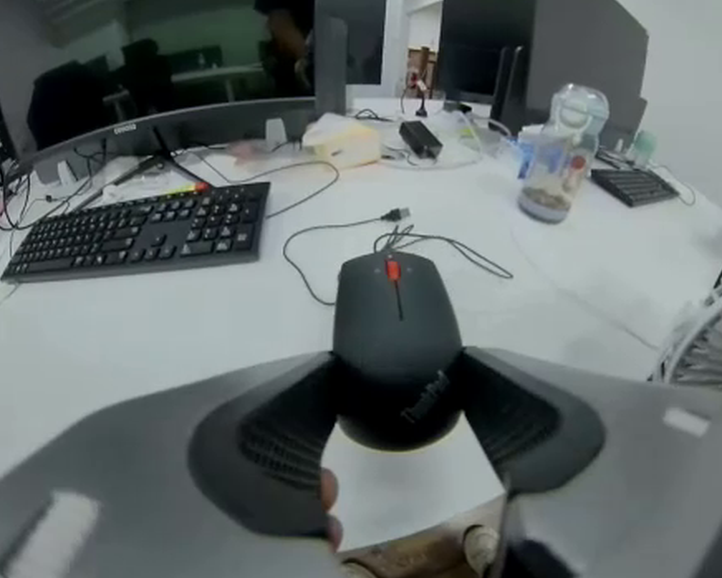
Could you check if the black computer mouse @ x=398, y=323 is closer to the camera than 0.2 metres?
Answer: Yes
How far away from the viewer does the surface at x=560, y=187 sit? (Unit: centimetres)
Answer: 23.5 centimetres
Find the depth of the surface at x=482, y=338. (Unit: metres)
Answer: 0.184 metres
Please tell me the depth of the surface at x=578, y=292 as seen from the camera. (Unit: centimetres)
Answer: 20.4 centimetres
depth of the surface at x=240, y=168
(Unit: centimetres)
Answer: 37.1 centimetres
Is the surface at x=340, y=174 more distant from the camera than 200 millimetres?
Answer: Yes
